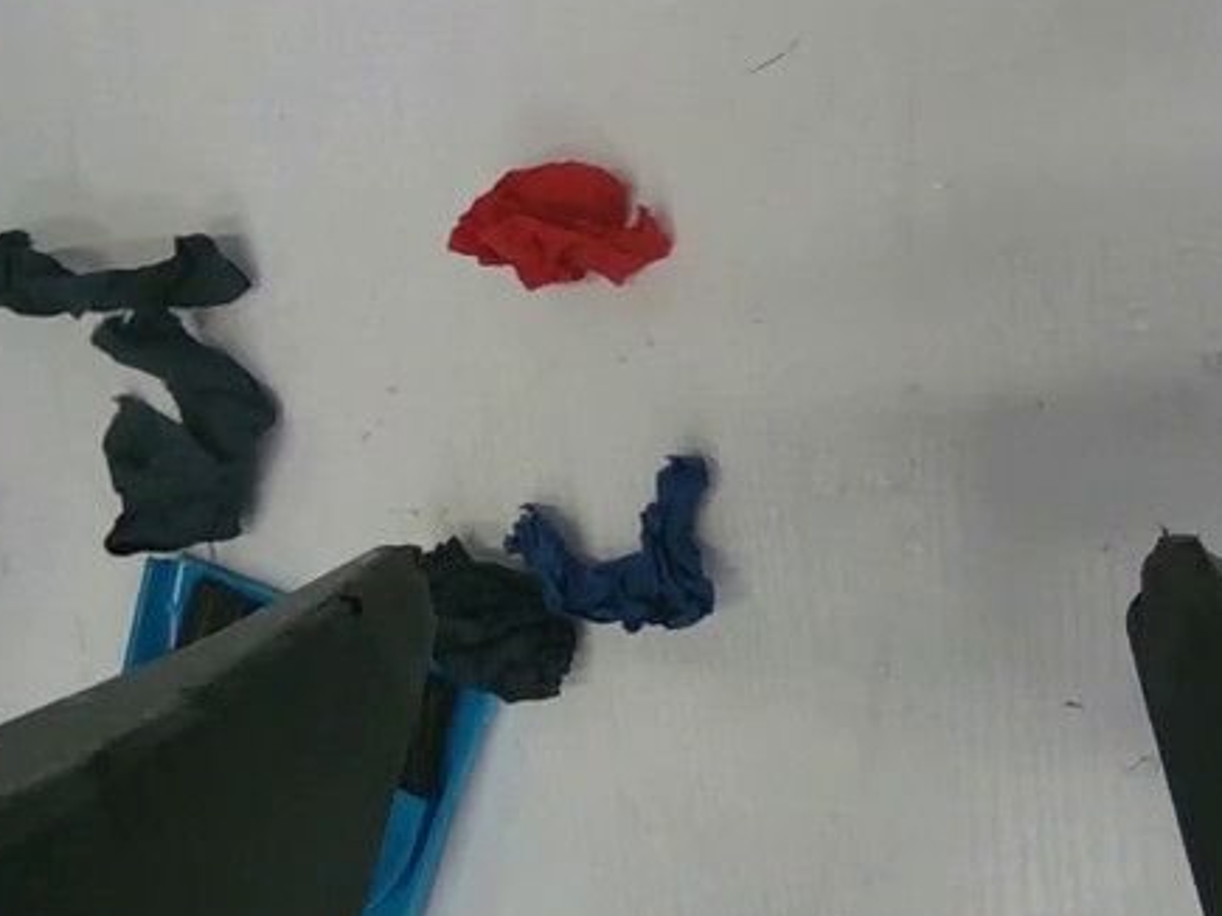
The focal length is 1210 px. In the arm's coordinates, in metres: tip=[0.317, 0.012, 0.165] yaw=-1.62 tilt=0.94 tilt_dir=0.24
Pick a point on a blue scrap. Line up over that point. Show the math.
Blue scrap: at (625, 574)
Going straight down, the gripper lands at: (1008, 489)
Offset right in the image ≈ -0.101 m
Offset up in the image ≈ -0.024 m
Image right, in the arm's axes = (cos(yaw), sin(yaw)) = (cos(-1.62), sin(-1.62)) = (-0.049, -0.999)
Image up, in the arm's axes = (-sin(yaw), cos(yaw)) = (0.999, -0.049)
Move = offset right * image right + offset up * image up = -0.101 * (-0.049, -0.999) + (-0.024) * (0.999, -0.049) = (-0.019, 0.102) m
New position = tip + move = (0.317, 0.012) + (-0.019, 0.102) = (0.298, 0.114) m
Length of the move = sqrt((-0.019)^2 + 0.102^2) = 0.104 m
Already lined up (within 0.02 m)? 0.104 >= 0.02, so no
